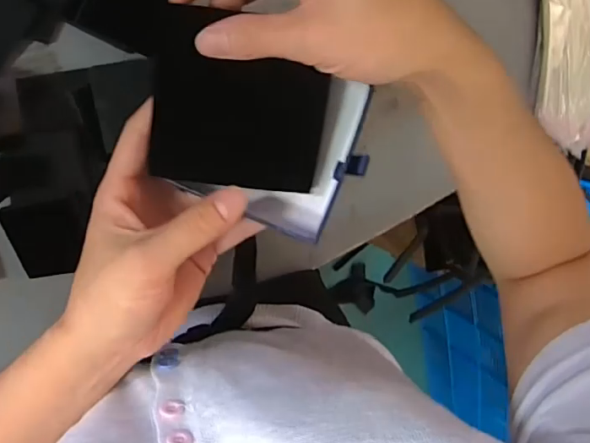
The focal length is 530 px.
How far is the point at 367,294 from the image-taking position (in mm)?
1614

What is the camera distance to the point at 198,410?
25.6 centimetres

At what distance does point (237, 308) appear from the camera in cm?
42.6

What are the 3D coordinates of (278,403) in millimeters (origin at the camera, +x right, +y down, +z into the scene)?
(-3, 84, 235)

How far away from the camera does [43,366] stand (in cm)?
25.1

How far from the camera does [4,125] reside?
0.447m

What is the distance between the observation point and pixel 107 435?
24.2cm

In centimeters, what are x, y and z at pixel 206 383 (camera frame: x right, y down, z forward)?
(-4.3, 8.7, 27.0)

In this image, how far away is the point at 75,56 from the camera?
46.5cm

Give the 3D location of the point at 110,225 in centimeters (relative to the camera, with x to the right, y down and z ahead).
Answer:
(-8.9, 0.2, 24.3)

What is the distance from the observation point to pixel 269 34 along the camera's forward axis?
0.209 m

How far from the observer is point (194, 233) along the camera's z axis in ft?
0.769
